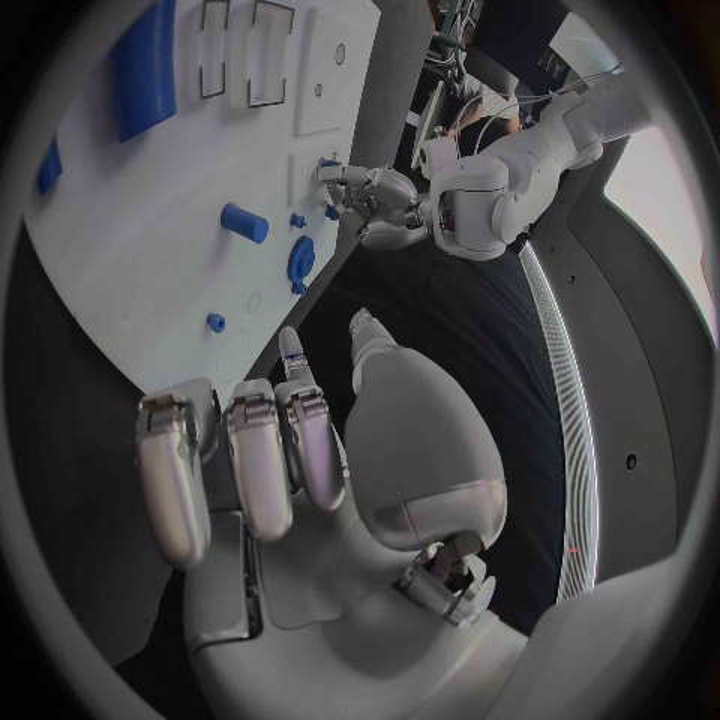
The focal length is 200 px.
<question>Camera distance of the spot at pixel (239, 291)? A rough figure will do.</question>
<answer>19 centimetres.</answer>
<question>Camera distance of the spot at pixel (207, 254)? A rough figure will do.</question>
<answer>12 centimetres.</answer>
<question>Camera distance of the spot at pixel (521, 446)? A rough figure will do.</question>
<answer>90 centimetres.</answer>
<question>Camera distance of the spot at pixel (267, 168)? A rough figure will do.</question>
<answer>15 centimetres.</answer>
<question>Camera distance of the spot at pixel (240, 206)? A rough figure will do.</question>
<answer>14 centimetres.</answer>
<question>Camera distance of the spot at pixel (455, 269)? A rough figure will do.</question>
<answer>137 centimetres.</answer>
